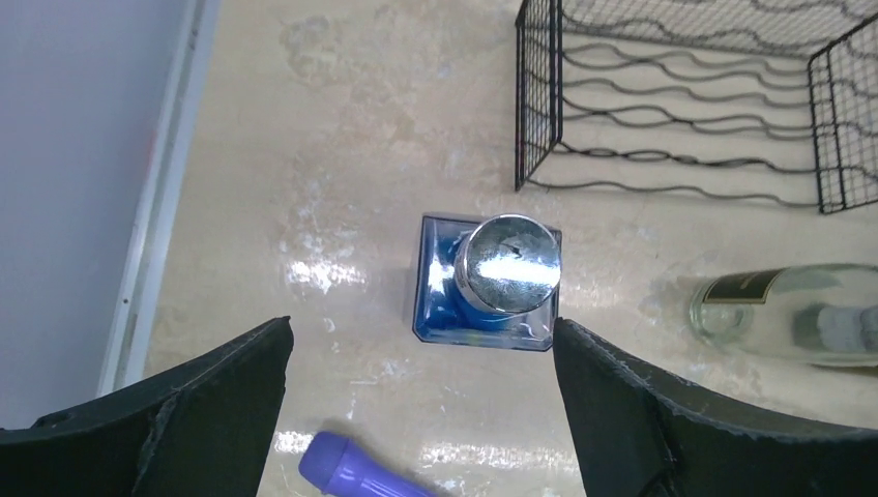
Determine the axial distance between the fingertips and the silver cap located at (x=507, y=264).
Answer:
1.5 cm
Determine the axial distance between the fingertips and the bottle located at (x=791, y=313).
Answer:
11.6 cm
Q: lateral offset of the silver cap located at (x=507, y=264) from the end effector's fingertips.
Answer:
right: 2.8 cm
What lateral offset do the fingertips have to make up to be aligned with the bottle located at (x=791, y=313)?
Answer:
right: 28.4 cm
